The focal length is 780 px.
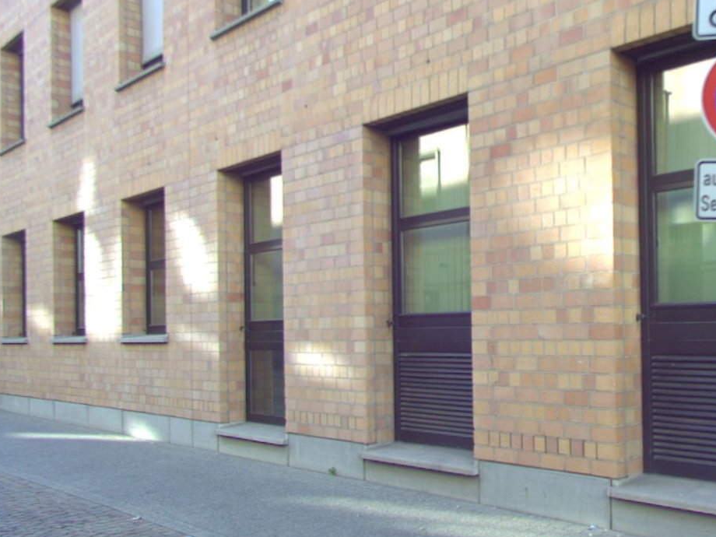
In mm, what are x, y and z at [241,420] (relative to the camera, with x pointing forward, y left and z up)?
(10297, 1449, -1906)

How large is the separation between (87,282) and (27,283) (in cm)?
309

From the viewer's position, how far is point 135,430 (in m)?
12.1

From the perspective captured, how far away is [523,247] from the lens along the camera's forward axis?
619 cm

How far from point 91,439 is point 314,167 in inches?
249

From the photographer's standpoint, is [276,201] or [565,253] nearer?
[565,253]

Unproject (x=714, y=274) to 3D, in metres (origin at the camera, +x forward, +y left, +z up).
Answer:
(5.43, -2.64, -0.03)

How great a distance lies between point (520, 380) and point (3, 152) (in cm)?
1465

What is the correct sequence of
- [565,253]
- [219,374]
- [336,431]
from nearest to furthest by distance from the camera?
1. [565,253]
2. [336,431]
3. [219,374]

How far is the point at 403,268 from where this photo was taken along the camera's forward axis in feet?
26.1

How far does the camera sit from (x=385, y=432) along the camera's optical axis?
25.8 feet

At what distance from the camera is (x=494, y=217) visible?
21.1 feet

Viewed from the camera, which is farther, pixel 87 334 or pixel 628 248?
pixel 87 334

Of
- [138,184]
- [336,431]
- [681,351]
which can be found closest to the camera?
[681,351]

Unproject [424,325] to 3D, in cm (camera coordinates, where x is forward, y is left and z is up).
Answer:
(770, -67, -55)

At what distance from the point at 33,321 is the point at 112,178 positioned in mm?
4337

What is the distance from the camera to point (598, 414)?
18.0 feet

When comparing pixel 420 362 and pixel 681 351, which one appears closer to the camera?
pixel 681 351

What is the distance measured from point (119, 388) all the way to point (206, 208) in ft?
12.0

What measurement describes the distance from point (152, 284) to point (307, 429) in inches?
204

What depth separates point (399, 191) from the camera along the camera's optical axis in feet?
27.0

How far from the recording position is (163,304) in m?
13.0

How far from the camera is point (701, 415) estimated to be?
5252 millimetres
